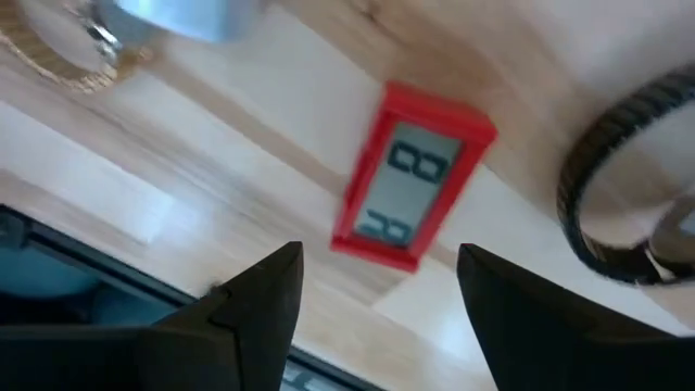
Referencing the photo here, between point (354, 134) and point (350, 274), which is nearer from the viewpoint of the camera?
point (354, 134)

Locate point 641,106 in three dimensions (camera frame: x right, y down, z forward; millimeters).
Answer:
(82, -25, 97)

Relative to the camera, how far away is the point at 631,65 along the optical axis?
0.327 ft

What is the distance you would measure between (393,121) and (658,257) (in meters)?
0.096

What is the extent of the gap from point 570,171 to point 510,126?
0.024 m

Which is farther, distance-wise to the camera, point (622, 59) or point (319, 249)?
point (319, 249)

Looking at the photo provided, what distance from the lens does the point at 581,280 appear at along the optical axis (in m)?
0.148

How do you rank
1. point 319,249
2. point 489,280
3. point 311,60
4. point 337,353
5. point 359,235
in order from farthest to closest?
point 337,353 > point 319,249 > point 359,235 > point 311,60 > point 489,280

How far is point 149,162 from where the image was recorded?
13.5cm

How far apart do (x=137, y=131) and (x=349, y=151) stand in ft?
0.255

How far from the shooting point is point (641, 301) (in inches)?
5.97

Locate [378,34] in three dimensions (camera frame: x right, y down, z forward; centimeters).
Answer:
(0.9, -4.7, 10.2)

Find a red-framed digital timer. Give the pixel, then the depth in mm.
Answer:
(411, 177), 114 mm

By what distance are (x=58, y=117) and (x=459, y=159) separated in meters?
0.142

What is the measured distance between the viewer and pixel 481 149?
0.104 meters

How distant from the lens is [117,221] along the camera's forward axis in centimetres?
15.5

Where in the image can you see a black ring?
[614,186]

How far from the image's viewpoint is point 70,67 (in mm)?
112

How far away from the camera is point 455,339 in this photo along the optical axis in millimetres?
179
